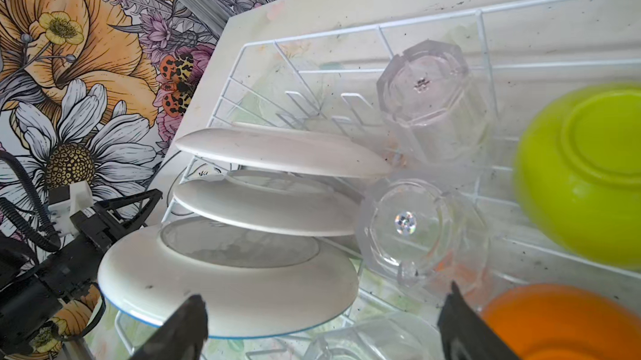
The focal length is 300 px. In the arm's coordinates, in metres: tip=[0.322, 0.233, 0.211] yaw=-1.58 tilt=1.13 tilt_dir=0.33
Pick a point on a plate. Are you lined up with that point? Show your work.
Plate: at (274, 283)
Spot straight below the gripper: (468, 327)
Error right in the picture ≈ -0.087 m
Error up in the picture ≈ 0.023 m
Picture right, in the arm's axes = (cos(yaw), sin(yaw)) = (cos(-1.58), sin(-1.58)) = (-0.009, -1.000)
Picture up, in the arm's axes = (-sin(yaw), cos(yaw)) = (1.000, -0.009)
Move = error right · picture right + error up · picture up = -0.087 · (-0.009, -1.000) + 0.023 · (1.000, -0.009) = (0.024, 0.087) m
Goal = tip + move = (0.322, 0.233) + (0.024, 0.087) = (0.346, 0.320) m
Length of the move = √(0.024² + 0.087²) = 0.090 m
Lined up (within 0.02 m)? 0.090 ≥ 0.02, so no
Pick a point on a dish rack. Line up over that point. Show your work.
Dish rack: at (544, 46)
Spot straight below the gripper: (468, 327)
Error right in the picture ≈ 0.122 m
Error up in the picture ≈ 0.215 m
Picture right, in the arm's axes = (cos(yaw), sin(yaw)) = (cos(-1.58), sin(-1.58)) = (-0.009, -1.000)
Picture up, in the arm's axes = (-sin(yaw), cos(yaw)) = (1.000, -0.009)
Move = error right · picture right + error up · picture up = 0.122 · (-0.009, -1.000) + 0.215 · (1.000, -0.009) = (0.214, -0.124) m
Goal = tip + move = (0.322, 0.233) + (0.214, -0.124) = (0.536, 0.109) m
Length of the move = √(0.214² + (-0.124)²) = 0.247 m
Already lined up (within 0.02 m)? 0.247 ≥ 0.02, so no
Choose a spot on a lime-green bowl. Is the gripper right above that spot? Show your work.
Lime-green bowl: at (631, 174)
Spot straight below the gripper: (468, 327)
Error right in the picture ≈ 0.112 m
Error up in the picture ≈ 0.060 m
Picture right, in the arm's axes = (cos(yaw), sin(yaw)) = (cos(-1.58), sin(-1.58)) = (-0.009, -1.000)
Picture up, in the arm's axes = (-sin(yaw), cos(yaw)) = (1.000, -0.009)
Move = error right · picture right + error up · picture up = 0.112 · (-0.009, -1.000) + 0.060 · (1.000, -0.009) = (0.059, -0.113) m
Goal = tip + move = (0.322, 0.233) + (0.059, -0.113) = (0.381, 0.120) m
Length of the move = √(0.059² + (-0.113)²) = 0.127 m
Lined up (within 0.02 m)? 0.127 ≥ 0.02, so no
